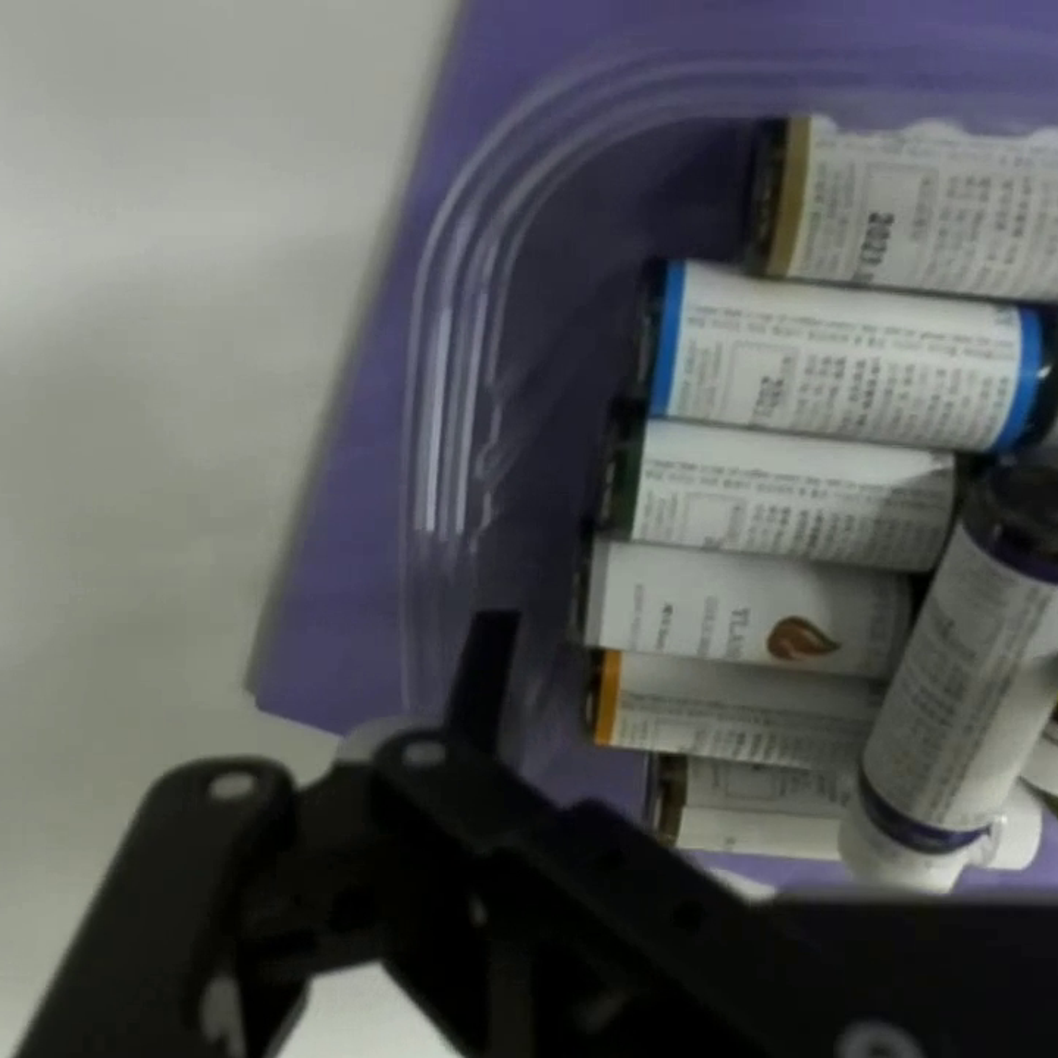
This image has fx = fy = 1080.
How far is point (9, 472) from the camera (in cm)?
21.4
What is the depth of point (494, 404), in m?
0.195
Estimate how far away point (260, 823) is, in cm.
10.2
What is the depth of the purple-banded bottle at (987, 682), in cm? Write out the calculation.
Actual size: about 2.3 cm
Endpoints: (904, 648), (1051, 708)
Apparent size = sqrt((1051 - 904)^2 + (708 - 648)^2) = 159 px
Distance from the camera = focal length * actual size / apparent size = 1080 * 2.3 / 159 = 15.6 cm
